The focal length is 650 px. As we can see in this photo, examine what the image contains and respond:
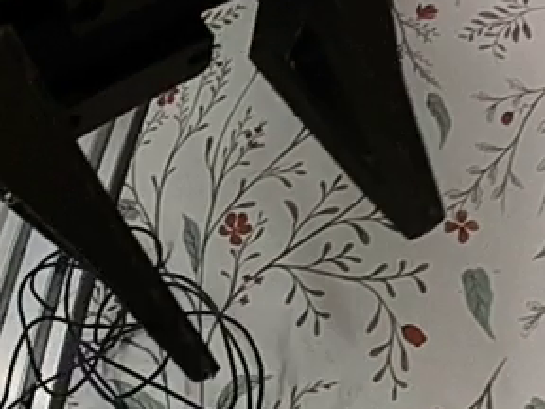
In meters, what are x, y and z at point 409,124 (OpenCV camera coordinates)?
(0.029, -0.017, 0.135)

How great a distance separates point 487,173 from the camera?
287 millimetres

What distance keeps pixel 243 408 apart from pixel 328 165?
12.0 cm

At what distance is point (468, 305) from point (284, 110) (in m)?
0.134

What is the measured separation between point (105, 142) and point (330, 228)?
13.5 centimetres

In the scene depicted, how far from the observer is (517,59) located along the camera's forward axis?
12.23 inches

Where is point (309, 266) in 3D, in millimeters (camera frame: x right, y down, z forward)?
(16, 27, 287)

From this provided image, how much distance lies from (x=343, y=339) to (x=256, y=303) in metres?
0.042

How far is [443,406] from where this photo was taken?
24.8 centimetres

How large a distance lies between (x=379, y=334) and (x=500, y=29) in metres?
0.175

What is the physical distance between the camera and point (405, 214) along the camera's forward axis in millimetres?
146

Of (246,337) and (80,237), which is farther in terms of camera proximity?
(246,337)

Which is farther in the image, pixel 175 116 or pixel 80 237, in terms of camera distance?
pixel 175 116

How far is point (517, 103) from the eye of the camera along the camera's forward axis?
29.9 centimetres

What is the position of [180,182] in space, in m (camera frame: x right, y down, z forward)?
(-0.046, -0.011, 0.321)

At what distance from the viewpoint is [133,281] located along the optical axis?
0.383 feet

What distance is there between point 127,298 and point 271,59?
0.083m

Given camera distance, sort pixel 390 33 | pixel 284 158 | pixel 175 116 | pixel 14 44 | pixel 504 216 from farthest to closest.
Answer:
pixel 175 116
pixel 284 158
pixel 504 216
pixel 390 33
pixel 14 44

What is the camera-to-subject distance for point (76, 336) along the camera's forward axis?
0.297 meters

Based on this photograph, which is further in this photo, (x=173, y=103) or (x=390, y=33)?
(x=173, y=103)

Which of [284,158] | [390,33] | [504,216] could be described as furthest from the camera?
[284,158]

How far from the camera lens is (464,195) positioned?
0.936 ft

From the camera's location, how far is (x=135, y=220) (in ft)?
1.040
